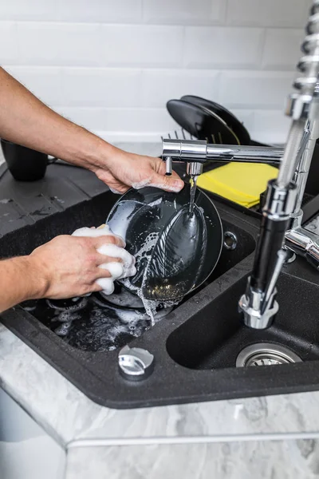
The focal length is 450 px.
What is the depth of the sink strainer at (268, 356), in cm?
76.5
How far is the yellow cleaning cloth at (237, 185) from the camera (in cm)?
97.3
